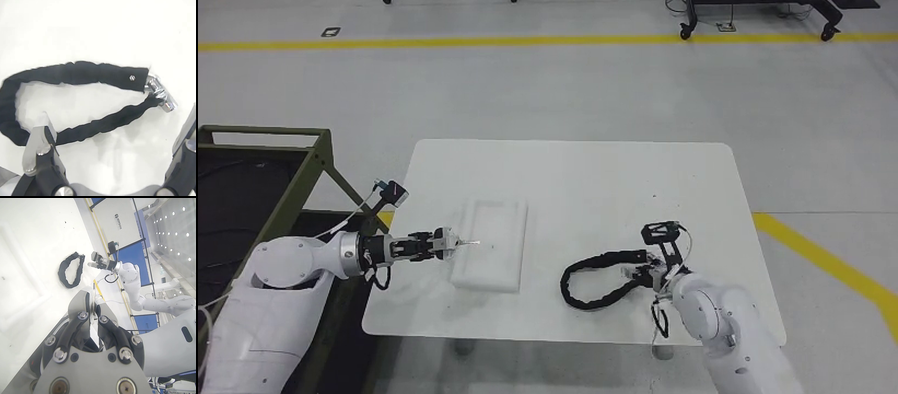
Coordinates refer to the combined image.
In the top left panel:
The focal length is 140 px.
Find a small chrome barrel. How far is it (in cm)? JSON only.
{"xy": [162, 96], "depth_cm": 16.1}
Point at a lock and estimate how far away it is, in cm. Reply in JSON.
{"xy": [67, 69], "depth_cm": 19.8}
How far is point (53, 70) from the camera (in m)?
0.203
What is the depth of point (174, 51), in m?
0.196
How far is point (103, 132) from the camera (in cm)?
20.0
